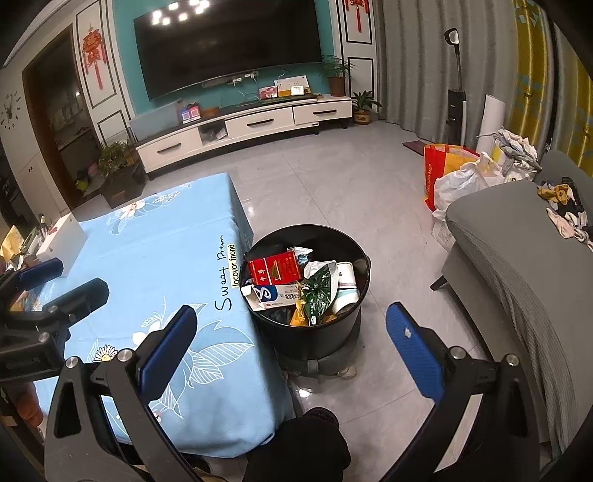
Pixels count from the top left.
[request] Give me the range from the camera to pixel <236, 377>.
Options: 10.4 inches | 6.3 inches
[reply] 10.4 inches
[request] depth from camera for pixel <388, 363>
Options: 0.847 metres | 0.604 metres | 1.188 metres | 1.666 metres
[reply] 0.604 metres
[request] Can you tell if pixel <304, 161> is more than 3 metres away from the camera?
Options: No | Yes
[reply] No
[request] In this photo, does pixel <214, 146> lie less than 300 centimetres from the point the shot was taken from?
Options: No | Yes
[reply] Yes
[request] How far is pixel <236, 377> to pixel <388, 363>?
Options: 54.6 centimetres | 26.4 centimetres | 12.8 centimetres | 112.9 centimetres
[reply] 54.6 centimetres
